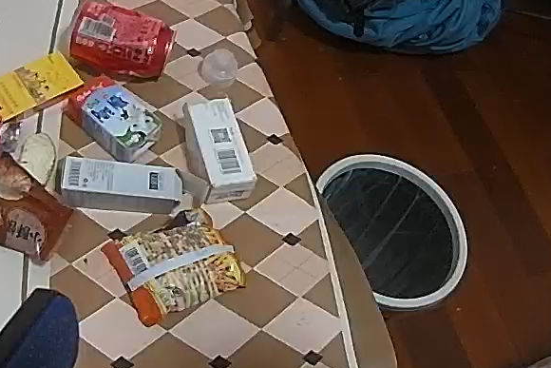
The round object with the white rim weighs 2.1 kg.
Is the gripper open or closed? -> Can't tell; no jaws are clearly visible
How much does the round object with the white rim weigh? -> It weighs 2.1 kg.
Looking at the picture, what's the actual width of the white box at (221, 146), in inches? Tell me briefly. -> Around 2.2 in, I'd say.
Measure the straight-line distance from the blue-and-white carton at (119, 123) to the long white carton at (117, 184). Report lengths in inches. Tell me briefly. -> Somewhere around 2.7 in.
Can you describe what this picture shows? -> Several food packets and cartons lie on a surface with a diamond pattern, next to a dark wooden floor with a round, white-rimmed object and a blue bundle on it.
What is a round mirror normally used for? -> Seeing your reflection
